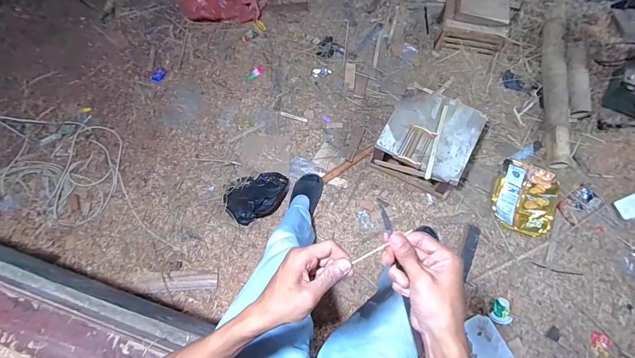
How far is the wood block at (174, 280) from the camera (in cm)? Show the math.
Endpoints: (131, 285), (217, 278)
Physical span ≈ 29.1 cm
Apparent span = √((217 - 131)² + (285 - 278)²) = 86 px
Focal length ≈ 340 px
Depth = focal length · physical span / apparent span = 340 · 29.1 / 86 = 115.0 cm
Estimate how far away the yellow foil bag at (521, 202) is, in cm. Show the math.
Endpoints: (536, 166), (514, 230)
Physical span ≈ 26.5 cm
Apparent span = √((536 - 514)² + (230 - 166)²) = 68 px
Depth = focal length · physical span / apparent span = 340 · 26.5 / 68 = 132.5 cm
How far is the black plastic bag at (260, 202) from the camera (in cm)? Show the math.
Endpoints: (225, 209), (289, 179)
Physical span ≈ 26.2 cm
Apparent span = √((289 - 225)² + (209 - 179)²) = 71 px
Depth = focal length · physical span / apparent span = 340 · 26.2 / 71 = 125.5 cm
